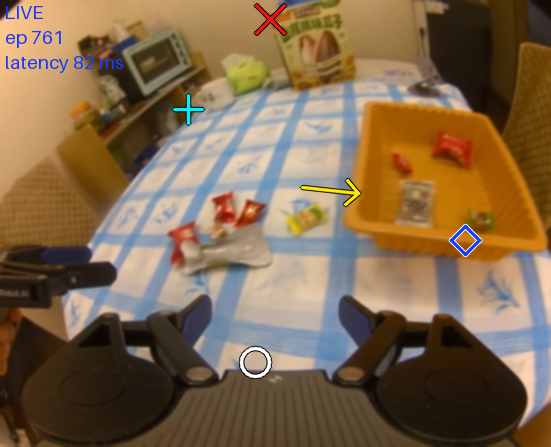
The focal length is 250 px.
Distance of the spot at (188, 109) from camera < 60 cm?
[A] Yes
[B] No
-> [B]
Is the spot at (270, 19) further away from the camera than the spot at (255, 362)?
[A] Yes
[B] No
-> [A]
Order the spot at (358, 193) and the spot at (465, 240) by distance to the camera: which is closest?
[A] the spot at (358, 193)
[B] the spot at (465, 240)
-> [B]
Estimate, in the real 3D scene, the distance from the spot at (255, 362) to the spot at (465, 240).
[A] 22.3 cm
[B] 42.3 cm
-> [A]
